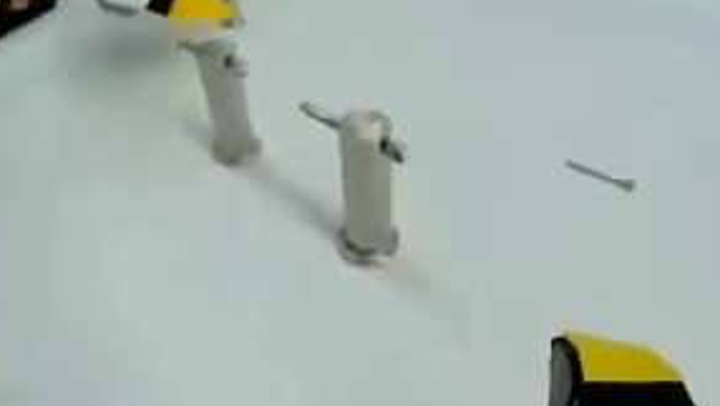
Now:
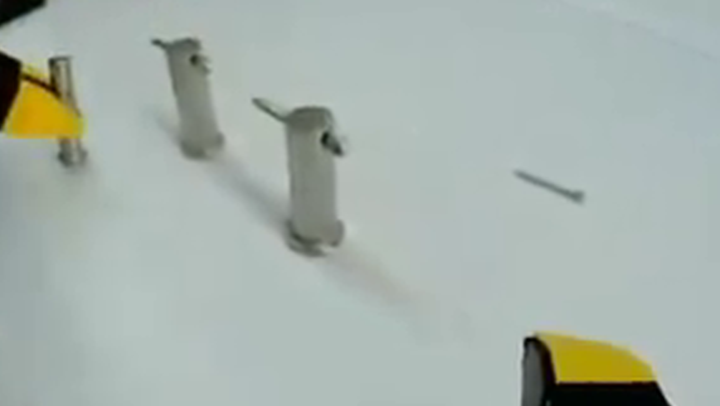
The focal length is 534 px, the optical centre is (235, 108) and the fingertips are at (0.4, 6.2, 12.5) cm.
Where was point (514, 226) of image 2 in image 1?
[568, 219]
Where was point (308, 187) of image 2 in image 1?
[363, 195]
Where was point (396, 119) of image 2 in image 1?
[439, 113]
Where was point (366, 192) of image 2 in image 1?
[416, 194]
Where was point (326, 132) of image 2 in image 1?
[384, 138]
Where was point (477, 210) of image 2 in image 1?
[529, 206]
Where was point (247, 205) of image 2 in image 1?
[294, 214]
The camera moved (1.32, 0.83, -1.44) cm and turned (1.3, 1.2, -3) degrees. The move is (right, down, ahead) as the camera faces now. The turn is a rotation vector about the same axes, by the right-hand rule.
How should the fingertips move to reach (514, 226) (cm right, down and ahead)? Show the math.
In image 1: (568, 219)
Lens distortion: too large to triangulate
Estimated depth ≈ 22.1 cm
Right of the camera ≈ 13.0 cm
Down from the camera ≈ 5.5 cm
From the fingertips = (right, down, depth) − fingertips = (13.0, 5.5, 22.1) − (0.4, 6.2, 12.5) = (12.6, -0.7, 9.6) cm
Between the fingers? no
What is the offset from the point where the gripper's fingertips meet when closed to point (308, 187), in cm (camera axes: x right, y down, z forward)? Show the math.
In image 1: (363, 195)
Lens distortion: small
Corrected for the turn = (363, 195) rotated by (-1.3, -1.2, 3) degrees = (347, 213)
Parallax in x = 347 − 308 = 39 px
Pixels from centre = 347 − 235 = 112 px
Depth = (focal length × move right − pixels from centre × move ahead) / parallax = (534 × 1.32 − 112 × (-1.44)) / 39 = (704.88 − (-161.28)) / 39 = 866.16 / 39 = 22.2 cm
Right of the camera = (x − centre x) × depth / focal length = (308 − 235) × 22.2 / 534 = 3.0 cm
Down from the camera = (y − centre y) × depth / focal length = (187 − 108) × 22.2 / 534 = 3.3 cm
From the fingertips = (right, down, depth) − fingertips = (3.0, 3.3, 22.2) − (0.4, 6.2, 12.5) = (2.6, -2.9, 9.7) cm
Between the fingers? no
